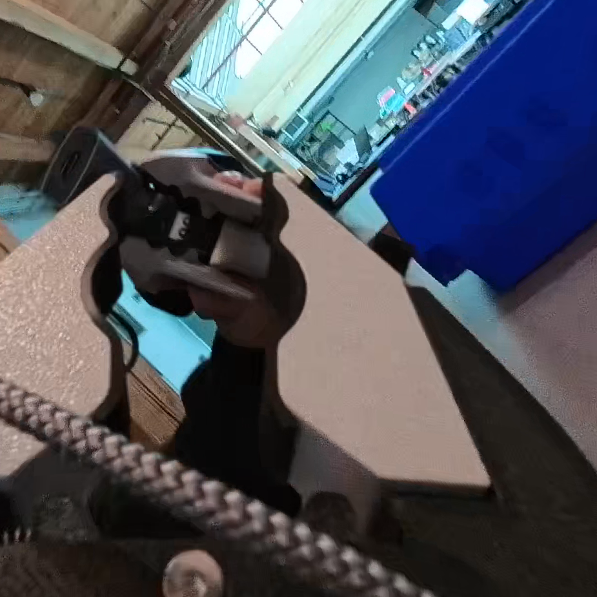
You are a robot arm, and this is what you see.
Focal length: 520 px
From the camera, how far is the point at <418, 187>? About 33.2 centimetres.
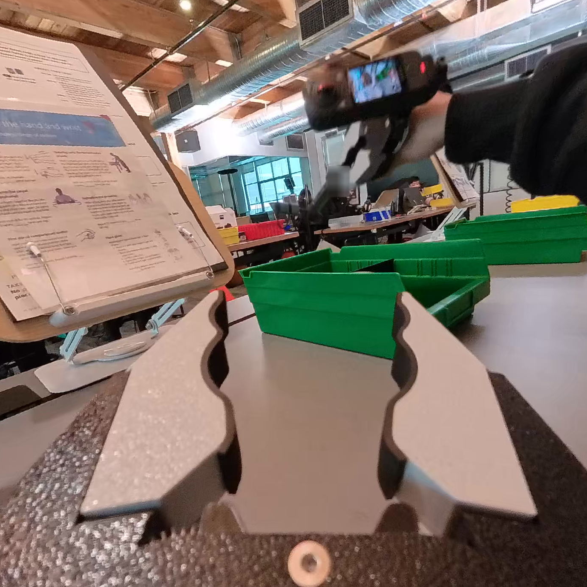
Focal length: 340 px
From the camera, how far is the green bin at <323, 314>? About 42.5 centimetres.
